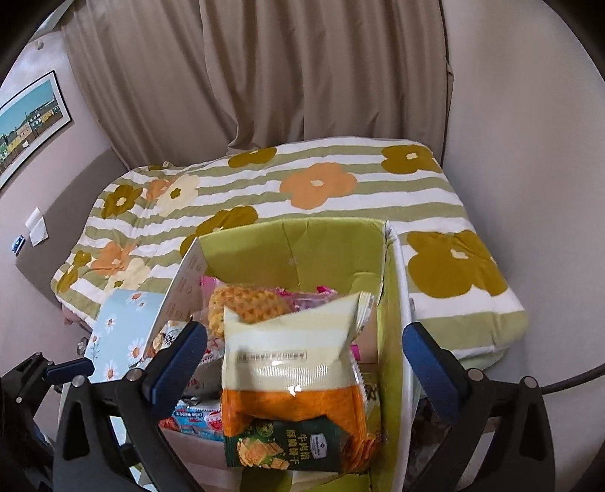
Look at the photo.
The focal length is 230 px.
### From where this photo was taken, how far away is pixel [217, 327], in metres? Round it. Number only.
0.19

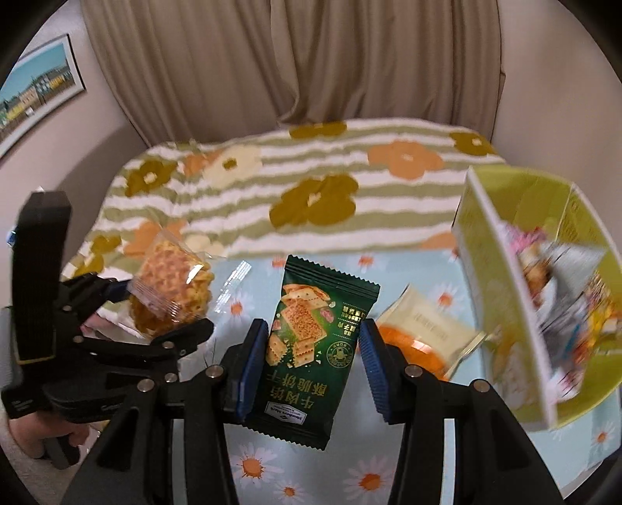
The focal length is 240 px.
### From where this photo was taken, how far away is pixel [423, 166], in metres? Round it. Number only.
0.76

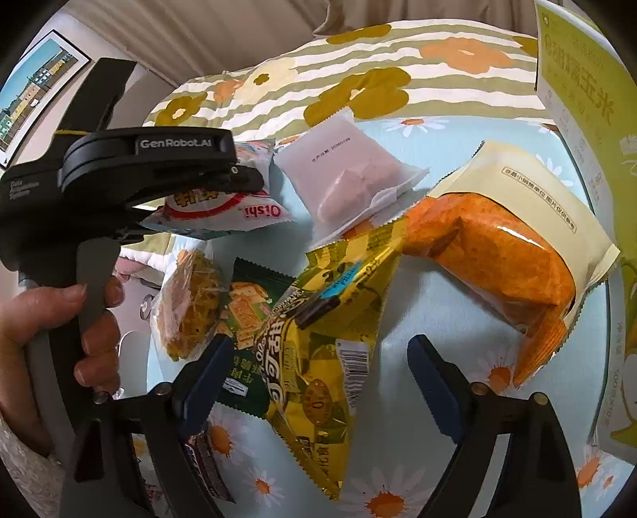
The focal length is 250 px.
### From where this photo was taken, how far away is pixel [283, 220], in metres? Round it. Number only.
0.16

